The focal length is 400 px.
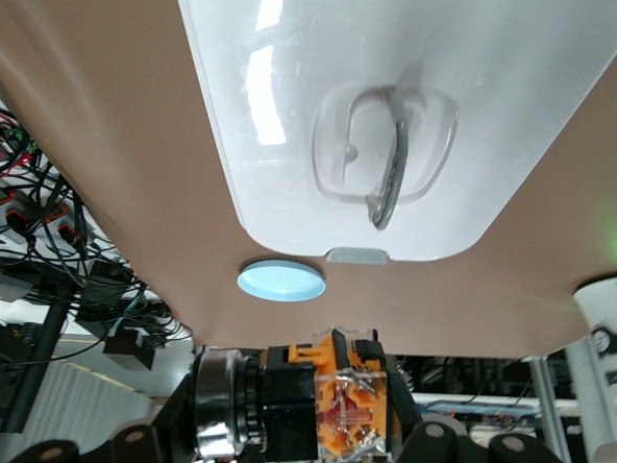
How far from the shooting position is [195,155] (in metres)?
0.539

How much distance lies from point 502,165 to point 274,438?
255 millimetres

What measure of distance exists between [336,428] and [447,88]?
0.659 feet

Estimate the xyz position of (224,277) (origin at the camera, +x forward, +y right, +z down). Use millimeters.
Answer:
(881, -182, 101)

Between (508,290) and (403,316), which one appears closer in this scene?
(508,290)

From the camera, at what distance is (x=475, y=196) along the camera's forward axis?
330 millimetres

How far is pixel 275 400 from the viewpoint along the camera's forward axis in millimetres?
131

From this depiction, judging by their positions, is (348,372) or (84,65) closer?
(348,372)

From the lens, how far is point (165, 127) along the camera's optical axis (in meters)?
0.496

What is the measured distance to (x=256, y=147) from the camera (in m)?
0.295

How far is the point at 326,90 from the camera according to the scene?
0.816ft

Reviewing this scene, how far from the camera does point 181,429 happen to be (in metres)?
0.127

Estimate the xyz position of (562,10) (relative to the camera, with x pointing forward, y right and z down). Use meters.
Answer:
(0.195, 0.125, -0.109)

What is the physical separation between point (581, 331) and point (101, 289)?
4.062ft

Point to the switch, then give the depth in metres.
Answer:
(343, 410), 0.133 metres

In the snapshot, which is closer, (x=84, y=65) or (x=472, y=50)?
(x=472, y=50)

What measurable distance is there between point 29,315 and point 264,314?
71.0 cm

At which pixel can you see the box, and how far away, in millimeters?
(401, 52), 223 millimeters

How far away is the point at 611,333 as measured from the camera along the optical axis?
73.9cm
